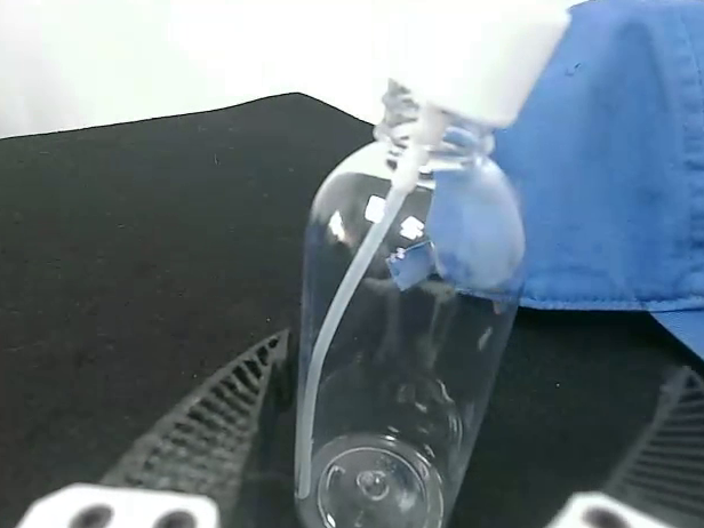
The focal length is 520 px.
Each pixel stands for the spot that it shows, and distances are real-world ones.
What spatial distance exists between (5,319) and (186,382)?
73mm

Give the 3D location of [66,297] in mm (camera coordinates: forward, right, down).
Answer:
(194, -107, 13)

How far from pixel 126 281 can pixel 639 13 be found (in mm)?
222

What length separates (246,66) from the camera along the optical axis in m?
0.55

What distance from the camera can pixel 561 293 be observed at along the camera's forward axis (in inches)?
7.86

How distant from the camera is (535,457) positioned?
0.15 metres

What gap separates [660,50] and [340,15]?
0.34m

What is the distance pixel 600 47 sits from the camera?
19.5 centimetres

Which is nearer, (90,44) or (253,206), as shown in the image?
(253,206)

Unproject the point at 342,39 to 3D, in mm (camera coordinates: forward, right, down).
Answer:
(472, -9, -206)

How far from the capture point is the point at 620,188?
191mm

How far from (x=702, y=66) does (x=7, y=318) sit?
0.846ft

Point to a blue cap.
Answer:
(626, 157)

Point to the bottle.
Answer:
(404, 364)

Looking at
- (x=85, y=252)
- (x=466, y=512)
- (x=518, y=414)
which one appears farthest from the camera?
(x=85, y=252)

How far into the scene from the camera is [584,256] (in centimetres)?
19.7

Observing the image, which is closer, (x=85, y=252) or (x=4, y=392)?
(x=4, y=392)

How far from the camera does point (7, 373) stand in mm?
161

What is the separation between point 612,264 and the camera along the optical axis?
0.20 m
